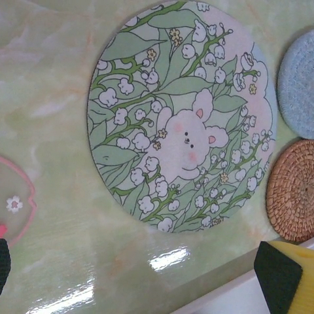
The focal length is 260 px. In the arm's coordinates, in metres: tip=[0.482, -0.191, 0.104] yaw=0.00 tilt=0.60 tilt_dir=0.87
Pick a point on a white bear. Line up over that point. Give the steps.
White bear: at (180, 118)
Where the gripper would land: (81, 192)
Error right in the picture ≈ 0.077 m
Error up in the picture ≈ 0.053 m
Picture right, in the arm's axes = (cos(yaw), sin(yaw)) = (cos(0.00), sin(0.00)) = (1.000, 0.000)
Picture up, in the arm's axes = (-sin(yaw), cos(yaw)) = (0.000, 1.000)
Move = error right × picture right + error up × picture up = 0.077 × (1.000, 0.000) + 0.053 × (0.000, 1.000) = (0.077, 0.053) m
Goal = tip + move = (0.482, -0.191) + (0.077, 0.053) = (0.559, -0.138) m
Length of the move = √(0.077² + 0.053²) = 0.093 m
Already lined up (within 0.02 m)? 0.093 ≥ 0.02, so no
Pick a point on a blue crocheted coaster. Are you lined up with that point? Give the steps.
Blue crocheted coaster: at (310, 81)
Where the gripper would land: (81, 192)
Error right in the picture ≈ 0.222 m
Error up in the picture ≈ 0.094 m
Picture right, in the arm's axes = (cos(yaw), sin(yaw)) = (cos(0.00), sin(0.00)) = (1.000, 0.000)
Picture up, in the arm's axes = (-sin(yaw), cos(yaw)) = (0.000, 1.000)
Move = error right × picture right + error up × picture up = 0.222 × (1.000, 0.000) + 0.094 × (0.000, 1.000) = (0.222, 0.094) m
Goal = tip + move = (0.482, -0.191) + (0.222, 0.094) = (0.704, -0.097) m
Length of the move = √(0.222² + 0.094²) = 0.241 m
Lined up (within 0.02 m)? 0.241 ≥ 0.02, so no
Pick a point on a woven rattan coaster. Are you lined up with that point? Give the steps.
Woven rattan coaster: at (303, 190)
Where the gripper would land: (81, 192)
Error right in the picture ≈ 0.230 m
Error up in the picture ≈ -0.014 m
Picture right, in the arm's axes = (cos(yaw), sin(yaw)) = (cos(0.00), sin(0.00)) = (1.000, 0.000)
Picture up, in the arm's axes = (-sin(yaw), cos(yaw)) = (0.000, 1.000)
Move = error right × picture right + error up × picture up = 0.230 × (1.000, 0.000) + (-0.014) × (0.000, 1.000) = (0.230, -0.014) m
Goal = tip + move = (0.482, -0.191) + (0.230, -0.014) = (0.712, -0.205) m
Length of the move = √(0.230² + (-0.014)²) = 0.230 m
Lined up (within 0.02 m)? 0.230 ≥ 0.02, so no
